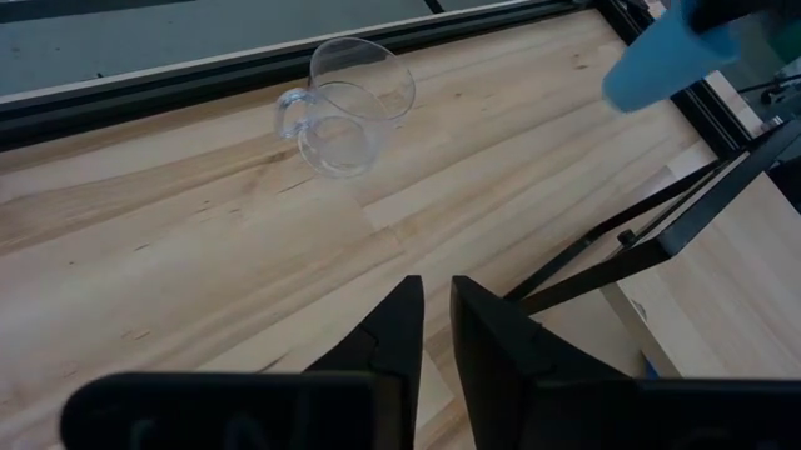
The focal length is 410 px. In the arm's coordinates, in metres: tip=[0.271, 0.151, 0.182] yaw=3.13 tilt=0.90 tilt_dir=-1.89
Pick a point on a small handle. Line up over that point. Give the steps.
Small handle: pixel (295, 95)
Going straight down, the gripper lands at: (315, 386)
Offset right in the picture ≈ -0.045 m
Offset up in the picture ≈ 0.160 m
Picture right, in the arm's axes = (cos(yaw), sin(yaw)) = (cos(3.13), sin(3.13)) = (-1.000, 0.012)
Picture up, in the arm's axes = (-sin(yaw), cos(yaw)) = (-0.012, -1.000)
Move = offset right × picture right + offset up × picture up = -0.045 × (-1.000, 0.012) + 0.160 × (-0.012, -1.000) = (0.043, -0.161) m
New position = tip + move = (0.271, 0.151) + (0.043, -0.161) = (0.314, -0.010) m
Distance to move = √(0.043² + (-0.161)²) = 0.167 m
Lined up before the move (within 0.02 m)? 0.167 ≥ 0.02, so no
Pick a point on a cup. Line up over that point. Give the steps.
Cup: pixel (363, 85)
Going straight down, the gripper lands at: (315, 386)
Offset right in the picture ≈ 0.007 m
Offset up in the picture ≈ 0.232 m
Picture right, in the arm's axes = (cos(yaw), sin(yaw)) = (cos(3.13), sin(3.13)) = (-1.000, 0.012)
Picture up, in the arm's axes = (-sin(yaw), cos(yaw)) = (-0.012, -1.000)
Move = offset right × picture right + offset up × picture up = 0.007 × (-1.000, 0.012) + 0.232 × (-0.012, -1.000) = (-0.010, -0.232) m
New position = tip + move = (0.271, 0.151) + (-0.010, -0.232) = (0.261, -0.081) m
Distance to move = √((-0.010)² + (-0.232)²) = 0.232 m
Lined up before the move (within 0.02 m)? 0.232 ≥ 0.02, so no
